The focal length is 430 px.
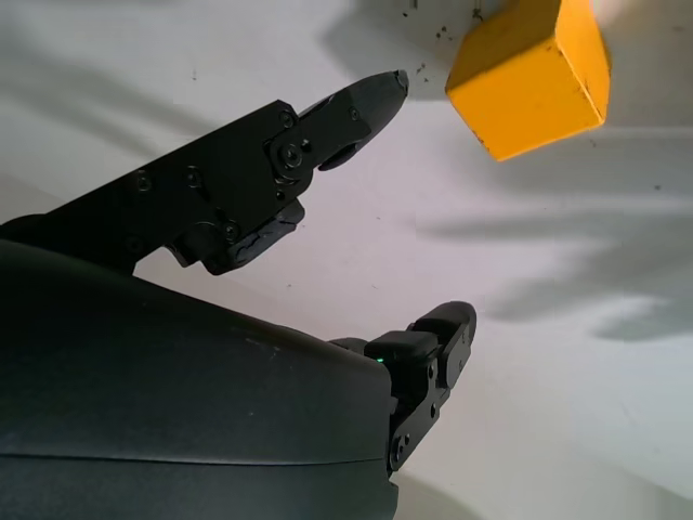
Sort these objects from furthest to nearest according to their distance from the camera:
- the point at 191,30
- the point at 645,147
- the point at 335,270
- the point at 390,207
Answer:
the point at 335,270 > the point at 390,207 > the point at 191,30 > the point at 645,147

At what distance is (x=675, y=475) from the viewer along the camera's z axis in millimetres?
630

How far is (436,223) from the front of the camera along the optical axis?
33.5 centimetres

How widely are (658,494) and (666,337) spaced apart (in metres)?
0.55

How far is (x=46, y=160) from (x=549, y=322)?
0.59 metres

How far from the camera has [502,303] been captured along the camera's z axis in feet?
1.31

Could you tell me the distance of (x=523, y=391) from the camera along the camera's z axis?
0.56 meters

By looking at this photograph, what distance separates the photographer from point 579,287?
1.118 feet

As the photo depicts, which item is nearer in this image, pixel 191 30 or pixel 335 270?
pixel 191 30

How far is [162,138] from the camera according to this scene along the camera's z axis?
0.38m

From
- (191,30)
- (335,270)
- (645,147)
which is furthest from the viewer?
(335,270)

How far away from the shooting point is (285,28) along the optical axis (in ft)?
0.81

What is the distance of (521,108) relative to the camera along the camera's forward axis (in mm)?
179

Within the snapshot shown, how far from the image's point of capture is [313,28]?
0.24 metres

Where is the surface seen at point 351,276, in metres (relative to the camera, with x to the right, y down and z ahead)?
(-0.004, 0.017, 0.458)

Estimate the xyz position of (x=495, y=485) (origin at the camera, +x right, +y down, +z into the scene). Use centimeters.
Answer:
(23.0, 36.8, 69.2)

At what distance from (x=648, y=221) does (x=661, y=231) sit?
0.01 meters

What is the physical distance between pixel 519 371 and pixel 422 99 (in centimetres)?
38.8

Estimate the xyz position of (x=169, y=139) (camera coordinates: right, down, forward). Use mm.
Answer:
(-166, -109, 378)

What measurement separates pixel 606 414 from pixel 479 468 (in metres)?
0.24

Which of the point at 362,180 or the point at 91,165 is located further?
the point at 91,165

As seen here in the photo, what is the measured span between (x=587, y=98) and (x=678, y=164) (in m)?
0.10

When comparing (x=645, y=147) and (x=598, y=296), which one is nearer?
(x=645, y=147)
